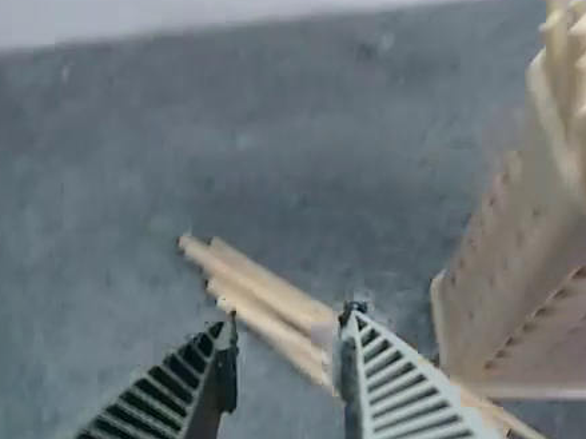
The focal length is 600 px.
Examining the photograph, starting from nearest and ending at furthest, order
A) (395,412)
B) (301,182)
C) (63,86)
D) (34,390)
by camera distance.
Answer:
(395,412), (34,390), (301,182), (63,86)

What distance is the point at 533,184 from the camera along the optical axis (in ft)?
0.665

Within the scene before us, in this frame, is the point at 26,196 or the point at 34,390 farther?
the point at 26,196

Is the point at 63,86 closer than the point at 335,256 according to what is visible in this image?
No

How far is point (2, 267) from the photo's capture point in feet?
1.123

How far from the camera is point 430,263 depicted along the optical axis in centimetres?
34.0

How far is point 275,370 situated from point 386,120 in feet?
0.621

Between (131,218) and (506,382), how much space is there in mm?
226

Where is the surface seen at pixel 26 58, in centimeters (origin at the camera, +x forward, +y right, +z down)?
(45.0, -20.1, -12.1)

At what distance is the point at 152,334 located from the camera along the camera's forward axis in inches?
12.45

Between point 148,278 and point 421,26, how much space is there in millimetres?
283

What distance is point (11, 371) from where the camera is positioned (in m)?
0.304

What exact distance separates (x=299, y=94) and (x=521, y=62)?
0.159 metres

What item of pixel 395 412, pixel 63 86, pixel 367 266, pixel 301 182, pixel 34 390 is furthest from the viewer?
pixel 63 86

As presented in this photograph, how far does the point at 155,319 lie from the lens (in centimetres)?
32.1

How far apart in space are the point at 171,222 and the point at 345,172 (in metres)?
0.112

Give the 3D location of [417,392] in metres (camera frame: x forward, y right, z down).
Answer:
(0.100, 0.020, 0.029)

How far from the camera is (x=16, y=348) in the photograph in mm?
311

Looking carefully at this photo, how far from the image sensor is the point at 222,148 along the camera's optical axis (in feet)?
1.293

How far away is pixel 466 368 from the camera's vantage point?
0.963 ft

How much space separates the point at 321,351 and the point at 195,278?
82 mm

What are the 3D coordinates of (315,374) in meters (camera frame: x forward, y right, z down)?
(0.301, 0.011, 0.078)

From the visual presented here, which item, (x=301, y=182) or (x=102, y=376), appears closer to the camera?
(x=102, y=376)
